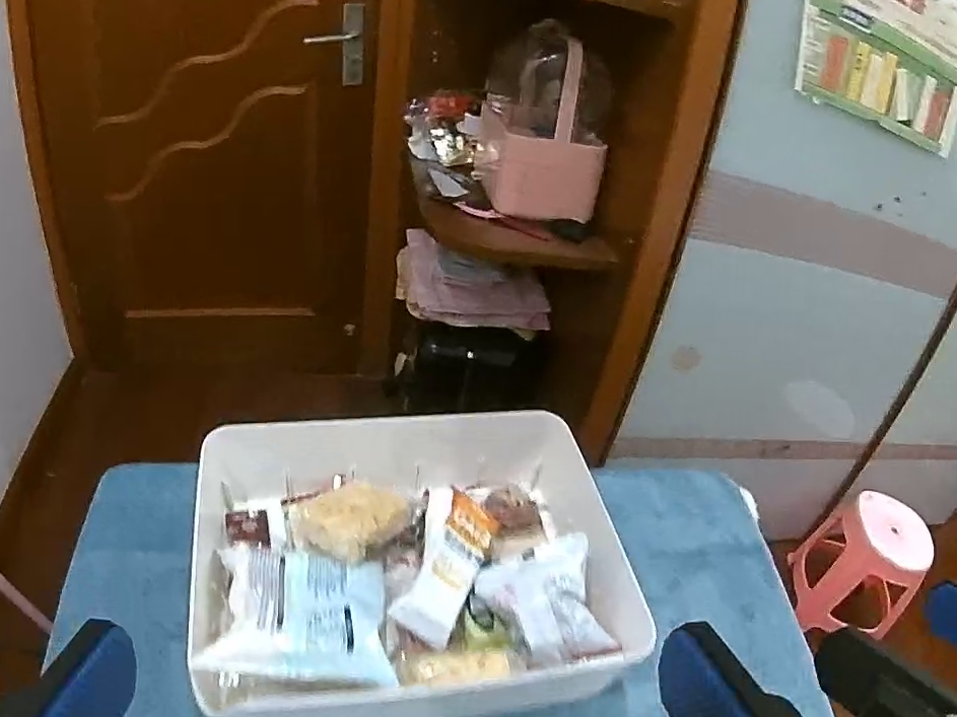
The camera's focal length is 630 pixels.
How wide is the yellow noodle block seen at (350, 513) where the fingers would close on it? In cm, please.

I'd put it at 9.8 centimetres.

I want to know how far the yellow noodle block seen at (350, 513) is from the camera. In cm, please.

Somewhere near 47.8 centimetres.

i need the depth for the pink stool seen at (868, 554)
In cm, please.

Looks like 103.9 centimetres.

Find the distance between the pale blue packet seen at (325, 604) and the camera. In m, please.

0.415 metres, roughly.

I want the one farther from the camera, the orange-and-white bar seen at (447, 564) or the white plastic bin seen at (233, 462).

The white plastic bin is the farther one.

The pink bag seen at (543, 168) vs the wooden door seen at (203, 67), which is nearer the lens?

The pink bag is closer.

